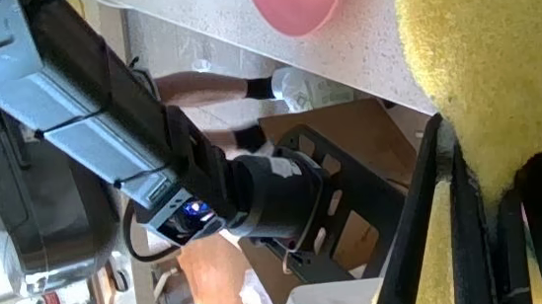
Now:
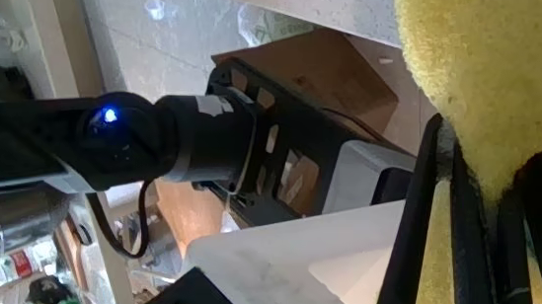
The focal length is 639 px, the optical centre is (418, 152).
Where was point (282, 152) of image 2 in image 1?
[343, 215]
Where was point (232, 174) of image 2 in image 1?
[293, 232]
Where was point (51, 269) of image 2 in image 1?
out of view
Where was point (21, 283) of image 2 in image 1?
out of view
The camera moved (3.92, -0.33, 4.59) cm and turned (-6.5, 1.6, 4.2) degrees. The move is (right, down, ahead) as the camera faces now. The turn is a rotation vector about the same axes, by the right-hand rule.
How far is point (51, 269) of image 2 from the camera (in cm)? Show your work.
Match in image 1: out of view, so can't triangulate
Estimated depth ≈ 163.9 cm
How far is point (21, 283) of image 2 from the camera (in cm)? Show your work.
Match in image 1: out of view, so can't triangulate
Estimated depth ≈ 168.0 cm
